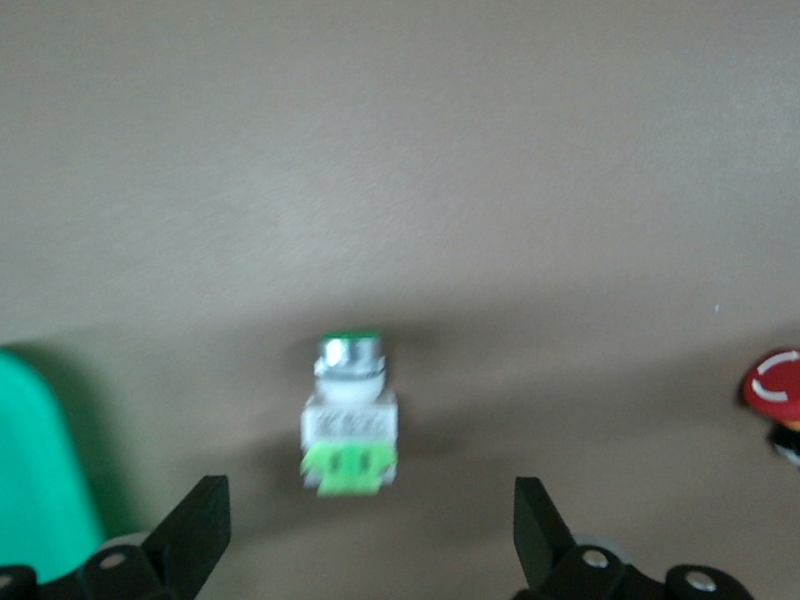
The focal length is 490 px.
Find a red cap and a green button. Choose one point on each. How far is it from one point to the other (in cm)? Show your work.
Red cap: at (775, 385), depth ≈ 21.1 cm
Green button: at (350, 428), depth ≈ 18.3 cm
Difference in the image plane ≈ 18.4 cm
Depth difference = 21.1 - 18.3 = 2.8 cm
Total distance = sqrt(difference in the image plane^2 + depth difference^2) = sqrt(18.4^2 + 2.8^2) = 18.6 cm
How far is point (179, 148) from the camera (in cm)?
19.1
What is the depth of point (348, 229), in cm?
20.0
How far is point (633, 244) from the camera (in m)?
0.21
